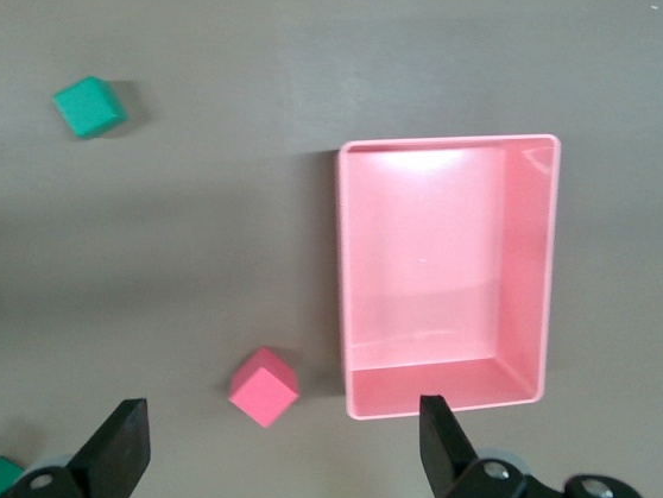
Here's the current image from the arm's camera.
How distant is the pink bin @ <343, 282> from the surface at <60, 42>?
Approximately 0.422m.
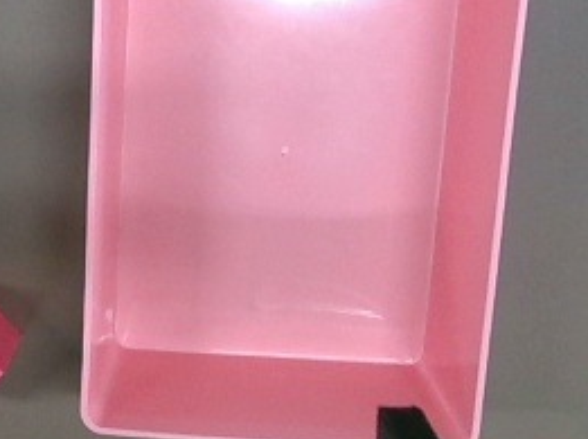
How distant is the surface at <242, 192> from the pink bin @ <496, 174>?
Approximately 0.172m.
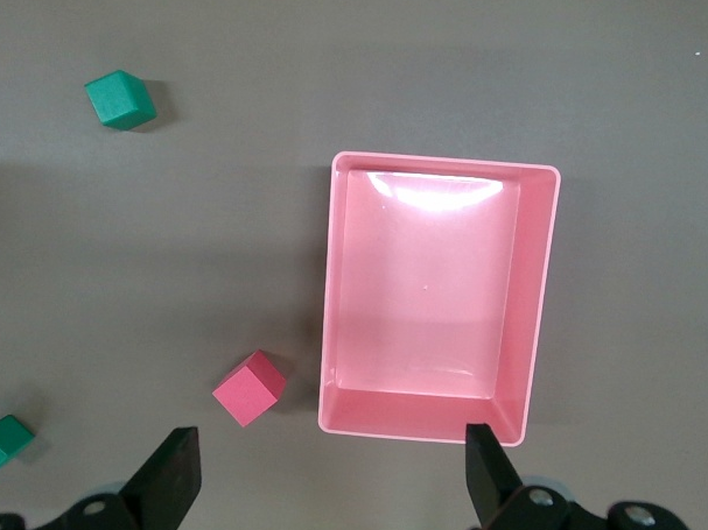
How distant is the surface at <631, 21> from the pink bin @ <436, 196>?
Approximately 0.306m.
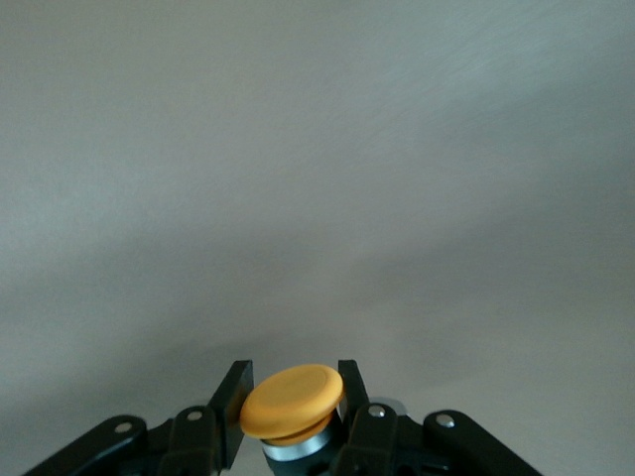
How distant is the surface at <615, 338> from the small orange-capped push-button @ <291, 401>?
Approximately 0.246m.
